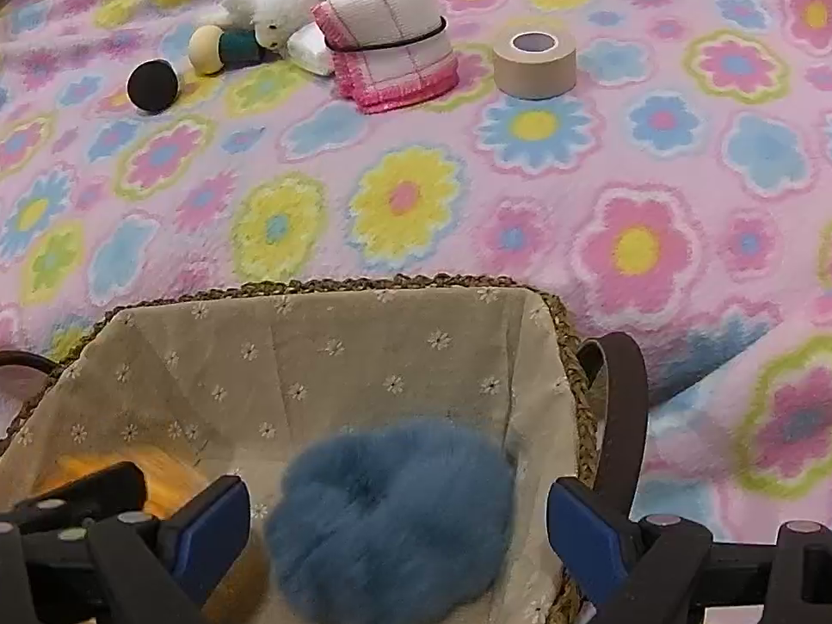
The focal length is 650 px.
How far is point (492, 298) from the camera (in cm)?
27.6
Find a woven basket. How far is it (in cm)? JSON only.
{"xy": [298, 349], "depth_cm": 30.8}
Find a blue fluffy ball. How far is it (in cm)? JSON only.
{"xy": [387, 531], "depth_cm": 24.5}
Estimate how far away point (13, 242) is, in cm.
38.2
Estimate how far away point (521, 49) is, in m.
0.343
